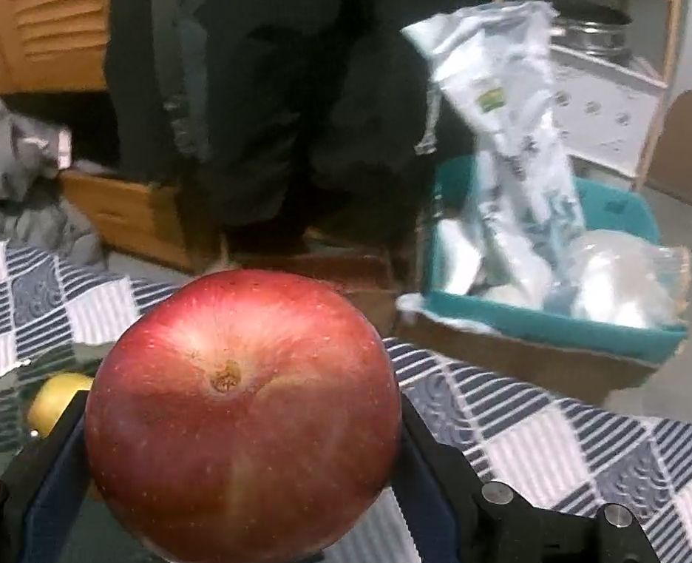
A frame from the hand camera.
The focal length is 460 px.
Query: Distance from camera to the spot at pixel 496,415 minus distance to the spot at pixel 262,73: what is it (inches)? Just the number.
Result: -4.2
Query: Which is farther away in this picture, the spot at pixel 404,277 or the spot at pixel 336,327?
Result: spot at pixel 404,277
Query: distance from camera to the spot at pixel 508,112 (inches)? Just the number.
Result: 19.5
